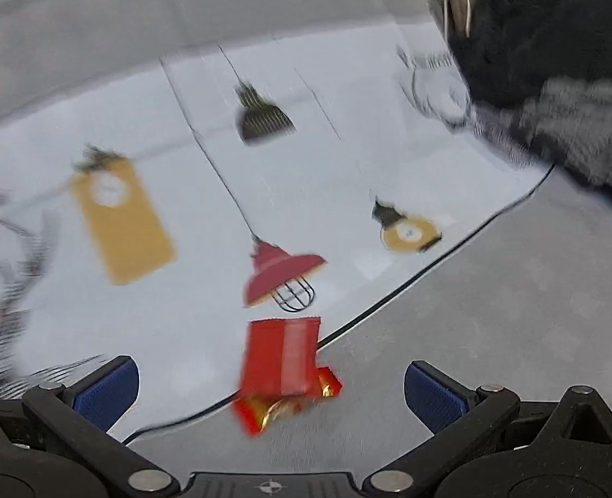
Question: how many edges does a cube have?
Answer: 12 edges

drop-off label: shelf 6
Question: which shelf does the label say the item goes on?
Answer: It goes on shelf 6.

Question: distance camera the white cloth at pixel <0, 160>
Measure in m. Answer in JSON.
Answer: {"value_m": 0.280}

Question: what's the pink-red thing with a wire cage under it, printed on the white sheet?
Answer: a hanging lamp

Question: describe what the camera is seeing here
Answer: A gripper is above two shiny packets at the edge of a white sheet printed with hanging lamps, with a grey surface around it and dark fuzzy material at the top right.

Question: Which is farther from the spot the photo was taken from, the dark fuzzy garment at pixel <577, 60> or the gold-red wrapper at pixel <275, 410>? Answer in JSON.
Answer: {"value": "dark fuzzy garment"}

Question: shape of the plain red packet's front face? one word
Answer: rectangular

